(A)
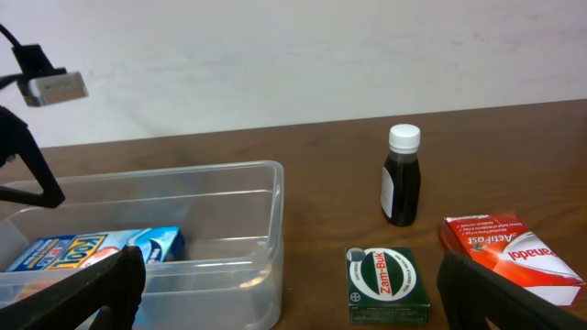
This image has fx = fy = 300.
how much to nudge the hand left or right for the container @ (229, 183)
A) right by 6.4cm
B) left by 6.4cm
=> B)
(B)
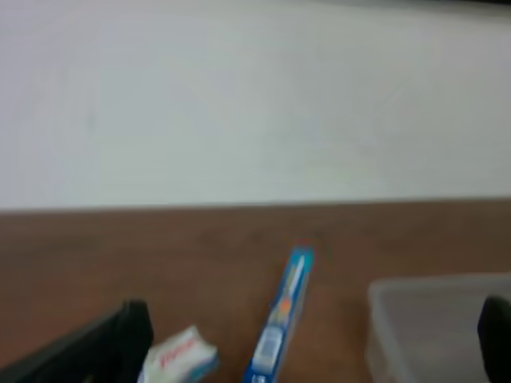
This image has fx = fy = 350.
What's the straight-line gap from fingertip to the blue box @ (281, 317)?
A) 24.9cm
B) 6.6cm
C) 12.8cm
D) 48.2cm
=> A)
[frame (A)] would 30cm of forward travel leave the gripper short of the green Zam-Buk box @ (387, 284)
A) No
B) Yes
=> A)
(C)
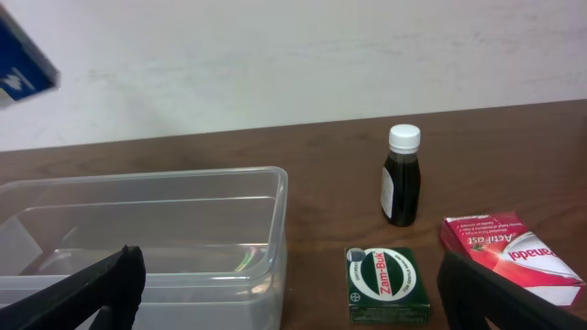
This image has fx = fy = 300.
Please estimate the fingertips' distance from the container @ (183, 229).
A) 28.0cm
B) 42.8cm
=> A)
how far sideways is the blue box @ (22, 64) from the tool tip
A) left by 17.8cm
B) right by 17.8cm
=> A)
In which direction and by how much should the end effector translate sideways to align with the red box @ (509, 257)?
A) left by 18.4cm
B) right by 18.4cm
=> B)
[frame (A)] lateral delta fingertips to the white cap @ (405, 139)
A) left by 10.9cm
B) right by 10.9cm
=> B)
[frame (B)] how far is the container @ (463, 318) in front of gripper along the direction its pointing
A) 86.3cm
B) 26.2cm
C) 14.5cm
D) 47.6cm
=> B)
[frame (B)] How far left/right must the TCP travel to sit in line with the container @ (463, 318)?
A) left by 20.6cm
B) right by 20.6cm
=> B)
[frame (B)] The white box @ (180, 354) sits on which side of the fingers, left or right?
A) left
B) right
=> A)
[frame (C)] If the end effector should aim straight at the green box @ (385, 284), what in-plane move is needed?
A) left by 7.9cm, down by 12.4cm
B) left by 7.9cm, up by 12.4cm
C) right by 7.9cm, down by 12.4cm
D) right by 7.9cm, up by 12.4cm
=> C)
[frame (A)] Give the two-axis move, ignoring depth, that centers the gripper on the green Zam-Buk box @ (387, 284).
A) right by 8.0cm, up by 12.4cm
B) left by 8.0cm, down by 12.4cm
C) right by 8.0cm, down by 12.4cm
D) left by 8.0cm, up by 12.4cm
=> C)
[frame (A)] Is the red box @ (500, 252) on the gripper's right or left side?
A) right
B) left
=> A)
